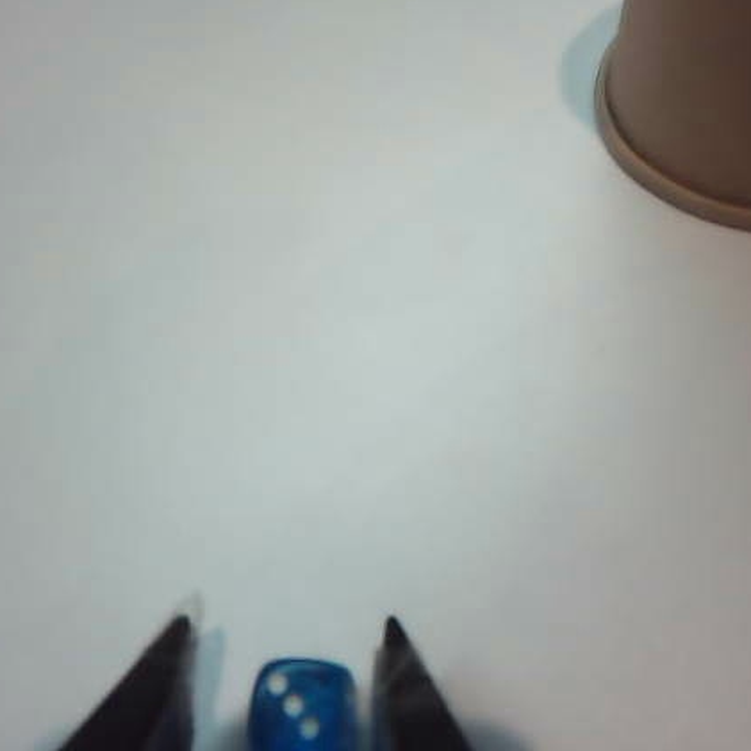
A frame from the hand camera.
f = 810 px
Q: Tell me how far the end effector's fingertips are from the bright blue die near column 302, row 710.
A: 1.3 centimetres.
